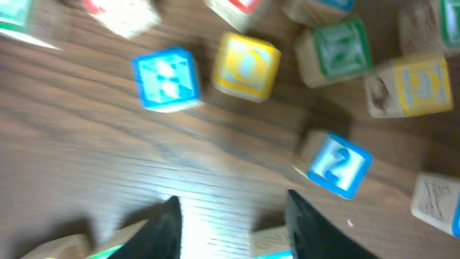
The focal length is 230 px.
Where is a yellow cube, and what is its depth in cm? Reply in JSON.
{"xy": [407, 86], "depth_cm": 13.3}
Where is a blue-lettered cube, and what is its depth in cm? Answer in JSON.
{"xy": [331, 161], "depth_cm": 13.4}
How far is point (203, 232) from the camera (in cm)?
16.6
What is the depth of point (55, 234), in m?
0.167
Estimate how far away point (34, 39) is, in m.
0.143
